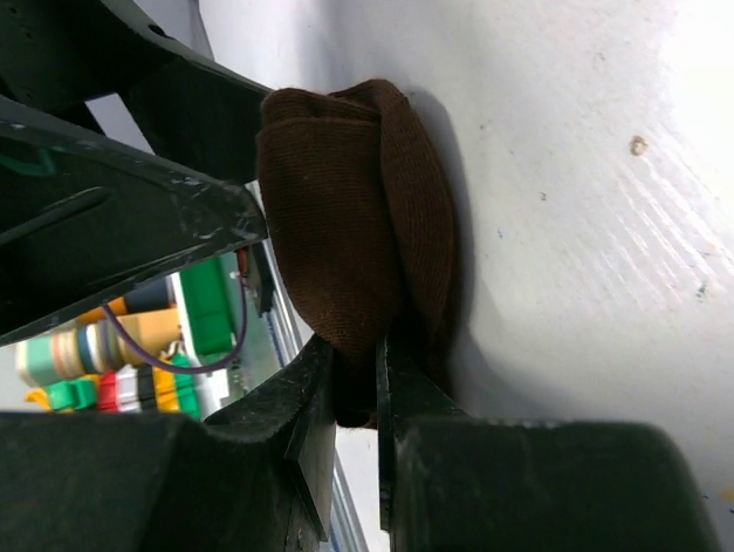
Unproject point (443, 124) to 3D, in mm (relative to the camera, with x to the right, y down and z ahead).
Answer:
(20, -39, 119)

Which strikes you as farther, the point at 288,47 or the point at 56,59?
the point at 288,47

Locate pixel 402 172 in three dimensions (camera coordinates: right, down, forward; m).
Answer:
(0.009, -0.027, 0.119)

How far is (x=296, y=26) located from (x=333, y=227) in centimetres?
13.6

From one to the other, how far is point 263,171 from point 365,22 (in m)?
0.06

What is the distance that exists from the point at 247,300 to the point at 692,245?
53.8 cm

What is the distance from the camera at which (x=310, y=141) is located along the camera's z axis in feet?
0.40

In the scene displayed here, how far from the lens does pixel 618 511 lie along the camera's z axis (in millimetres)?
29

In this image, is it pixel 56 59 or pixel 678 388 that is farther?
pixel 56 59

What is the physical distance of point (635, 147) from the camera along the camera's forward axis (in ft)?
0.23

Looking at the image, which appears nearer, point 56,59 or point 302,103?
point 302,103

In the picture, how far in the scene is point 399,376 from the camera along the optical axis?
9.6cm

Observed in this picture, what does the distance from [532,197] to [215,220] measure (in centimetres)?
7.2

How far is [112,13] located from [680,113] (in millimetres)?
178

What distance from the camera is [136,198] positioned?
0.11 meters

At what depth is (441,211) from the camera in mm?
119

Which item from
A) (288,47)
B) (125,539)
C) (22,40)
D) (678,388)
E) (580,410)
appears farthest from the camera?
(288,47)

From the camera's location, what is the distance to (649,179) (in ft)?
0.23

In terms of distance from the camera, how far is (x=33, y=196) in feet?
0.36

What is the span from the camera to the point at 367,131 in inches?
5.01

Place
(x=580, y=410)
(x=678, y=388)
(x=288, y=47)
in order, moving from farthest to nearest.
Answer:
(x=288, y=47), (x=580, y=410), (x=678, y=388)

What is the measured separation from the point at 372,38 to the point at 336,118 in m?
0.04

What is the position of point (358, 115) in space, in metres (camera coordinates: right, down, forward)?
(-0.002, -0.045, 0.130)
